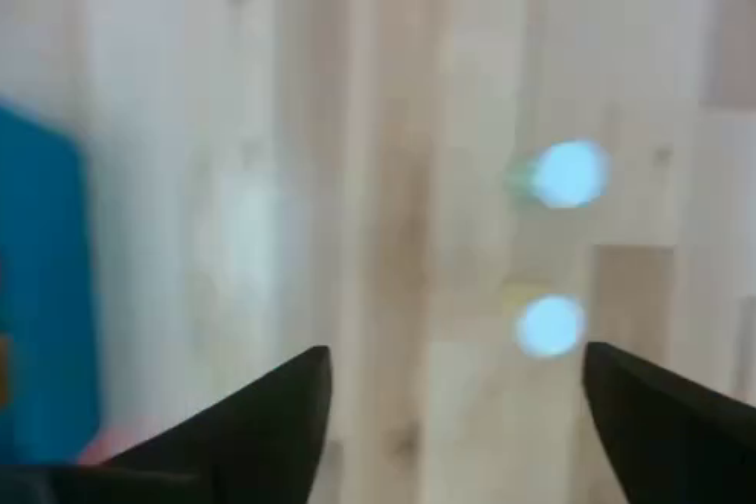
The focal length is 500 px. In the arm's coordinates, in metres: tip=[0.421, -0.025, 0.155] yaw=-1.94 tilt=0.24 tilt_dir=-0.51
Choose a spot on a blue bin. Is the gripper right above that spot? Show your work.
Blue bin: pixel (5, 162)
Spot straight below the gripper: (419, 282)
Offset right in the image ≈ -0.172 m
Offset up in the image ≈ 0.057 m
Image right, in the arm's axes = (cos(yaw), sin(yaw)) = (cos(-1.94), sin(-1.94)) = (-0.361, -0.933)
Image up, in the arm's axes = (-sin(yaw), cos(yaw)) = (0.933, -0.361)
Move = offset right × image right + offset up × image up = -0.172 × (-0.361, -0.933) + 0.057 × (0.933, -0.361) = (0.115, 0.140) m
Target = tip + move = (0.421, -0.025) + (0.115, 0.140) = (0.536, 0.115) m
Distance to move = √(0.115² + 0.140²) = 0.181 m
Lined up (within 0.02 m)? 0.181 ≥ 0.02, so no
